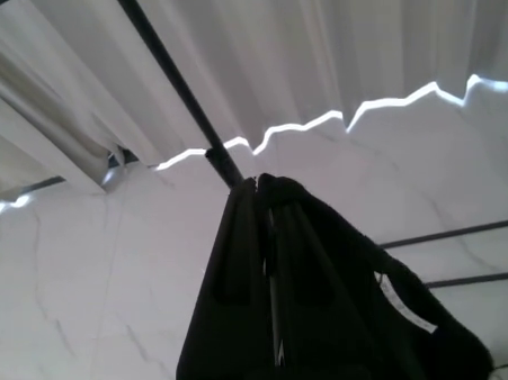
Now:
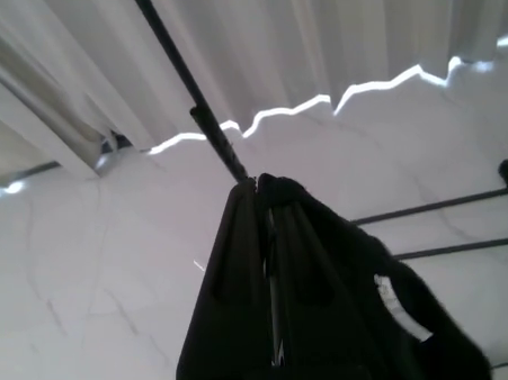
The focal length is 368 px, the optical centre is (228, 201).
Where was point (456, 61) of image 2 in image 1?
[475, 79]
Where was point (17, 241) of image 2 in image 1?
[24, 257]
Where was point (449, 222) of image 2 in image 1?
[470, 250]
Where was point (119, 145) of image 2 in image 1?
[126, 160]
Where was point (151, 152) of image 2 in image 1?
[159, 167]
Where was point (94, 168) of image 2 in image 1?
[100, 183]
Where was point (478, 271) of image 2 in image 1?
[500, 304]
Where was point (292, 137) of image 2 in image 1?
[304, 155]
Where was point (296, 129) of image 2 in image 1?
[308, 147]
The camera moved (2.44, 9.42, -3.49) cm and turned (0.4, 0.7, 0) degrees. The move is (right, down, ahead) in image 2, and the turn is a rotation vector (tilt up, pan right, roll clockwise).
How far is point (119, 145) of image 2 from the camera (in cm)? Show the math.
Match in image 1: (126, 160)
Lens distortion: small
With the camera's turn undone = (126, 160) rotated by (-0.4, -0.7, 0) degrees = (121, 162)
Shift in y = 162 - 145 = 17 px
Pixels from centre = 162 - 201 = -39 px
Depth = (focal length * move down - pixels from centre * move ahead) / shift = (368 * 9.42 - (-39) * (-3.49)) / 17 = (3466.56 - 136.11) / 17 = 3330.45 / 17 = 195.9 cm
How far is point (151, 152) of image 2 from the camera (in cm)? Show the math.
Match in image 1: (159, 167)
Lens distortion: small
With the camera's turn undone = (159, 167) rotated by (-0.4, -0.7, 0) degrees = (154, 170)
Shift in y = 170 - 152 = 18 px
Pixels from centre = 170 - 201 = -31 px
Depth = (focal length * move down - pixels from centre * move ahead) / shift = (368 * 9.42 - (-31) * (-3.49)) / 18 = (3466.56 - 108.19) / 18 = 3358.37 / 18 = 186.6 cm
